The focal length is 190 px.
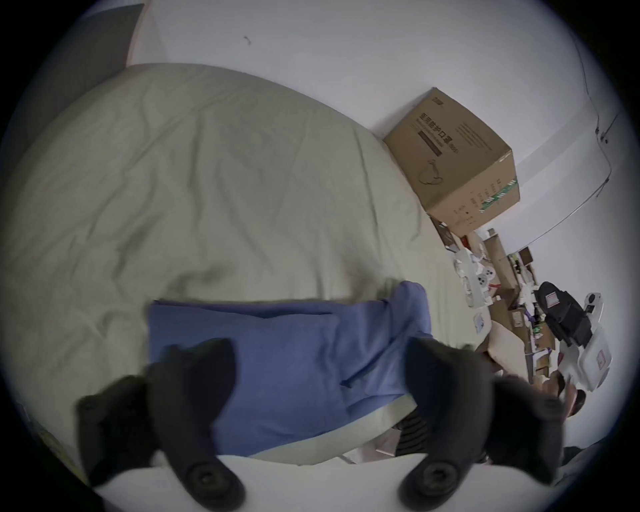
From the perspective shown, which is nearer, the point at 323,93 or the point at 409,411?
the point at 409,411

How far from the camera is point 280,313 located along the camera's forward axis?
207 millimetres

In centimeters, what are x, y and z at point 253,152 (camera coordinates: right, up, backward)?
(-12.5, 19.6, -30.8)

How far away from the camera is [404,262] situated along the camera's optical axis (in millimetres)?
413

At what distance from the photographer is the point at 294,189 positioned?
0.319m

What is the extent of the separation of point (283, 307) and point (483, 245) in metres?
1.771

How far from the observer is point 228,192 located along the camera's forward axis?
24.3 cm

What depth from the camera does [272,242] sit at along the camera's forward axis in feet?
0.814

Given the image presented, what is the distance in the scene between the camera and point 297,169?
352mm

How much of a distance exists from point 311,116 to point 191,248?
617 millimetres

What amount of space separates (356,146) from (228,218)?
0.584 metres

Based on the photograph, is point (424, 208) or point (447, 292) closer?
point (447, 292)

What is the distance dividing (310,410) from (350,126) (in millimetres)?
968

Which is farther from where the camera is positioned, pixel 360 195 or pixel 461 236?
pixel 461 236

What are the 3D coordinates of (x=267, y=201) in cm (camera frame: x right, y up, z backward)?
(-8.0, 8.5, -27.5)

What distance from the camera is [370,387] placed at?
0.205 metres

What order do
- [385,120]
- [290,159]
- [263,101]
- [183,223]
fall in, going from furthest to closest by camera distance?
[385,120] → [263,101] → [290,159] → [183,223]

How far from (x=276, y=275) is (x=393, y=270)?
9.82 inches

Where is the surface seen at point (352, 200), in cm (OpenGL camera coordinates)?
(7.2, 12.7, -40.8)

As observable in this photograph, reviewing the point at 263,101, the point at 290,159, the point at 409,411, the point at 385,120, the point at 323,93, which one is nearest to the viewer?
the point at 409,411

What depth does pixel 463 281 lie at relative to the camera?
0.646 meters

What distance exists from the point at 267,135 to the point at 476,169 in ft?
2.531

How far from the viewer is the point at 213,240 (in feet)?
0.669
